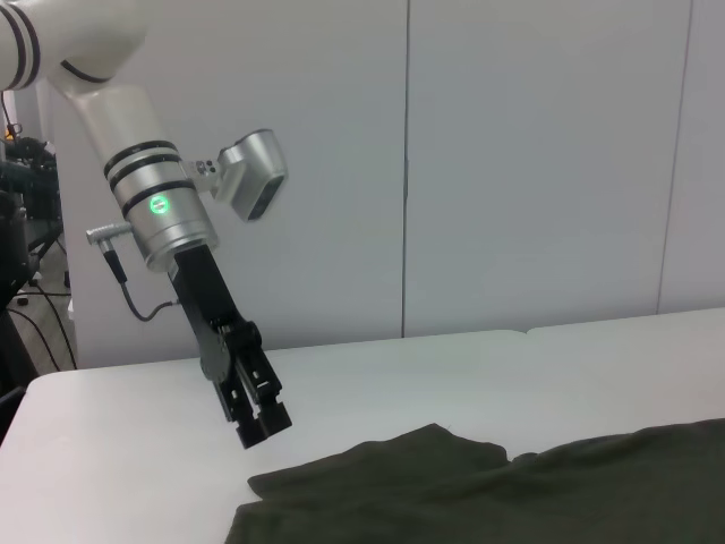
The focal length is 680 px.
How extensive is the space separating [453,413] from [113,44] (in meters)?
0.437

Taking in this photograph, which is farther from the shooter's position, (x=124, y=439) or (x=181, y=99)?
(x=181, y=99)

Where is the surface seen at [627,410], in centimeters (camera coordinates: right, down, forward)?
(25.3, 13.3, 67.8)

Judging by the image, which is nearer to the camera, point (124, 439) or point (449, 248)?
point (124, 439)

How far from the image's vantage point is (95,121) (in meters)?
0.475

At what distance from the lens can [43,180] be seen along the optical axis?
1.451 meters

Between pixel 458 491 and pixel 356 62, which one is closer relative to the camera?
pixel 458 491

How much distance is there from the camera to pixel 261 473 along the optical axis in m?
0.575

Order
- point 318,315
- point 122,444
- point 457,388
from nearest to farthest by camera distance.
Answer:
point 122,444
point 457,388
point 318,315

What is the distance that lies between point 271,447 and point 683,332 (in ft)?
1.911

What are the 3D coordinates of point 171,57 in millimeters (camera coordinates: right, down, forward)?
(-214, -236, 749)

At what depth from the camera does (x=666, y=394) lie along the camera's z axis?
0.714 metres

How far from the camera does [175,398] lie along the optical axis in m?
0.713

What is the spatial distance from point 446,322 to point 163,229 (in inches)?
20.76

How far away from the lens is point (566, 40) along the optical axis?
865 millimetres

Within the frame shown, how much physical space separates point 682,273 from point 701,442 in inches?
17.59

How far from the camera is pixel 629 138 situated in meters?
0.926

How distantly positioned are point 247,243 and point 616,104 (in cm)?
51.3

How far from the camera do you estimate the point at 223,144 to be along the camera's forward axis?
2.591 feet

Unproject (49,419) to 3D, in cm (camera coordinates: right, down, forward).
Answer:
(-30.8, 13.9, 66.8)

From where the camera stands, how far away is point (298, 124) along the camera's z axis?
2.629 ft

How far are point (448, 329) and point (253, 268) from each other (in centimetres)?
27.5

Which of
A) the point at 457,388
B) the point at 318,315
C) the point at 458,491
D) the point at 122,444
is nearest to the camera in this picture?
the point at 458,491
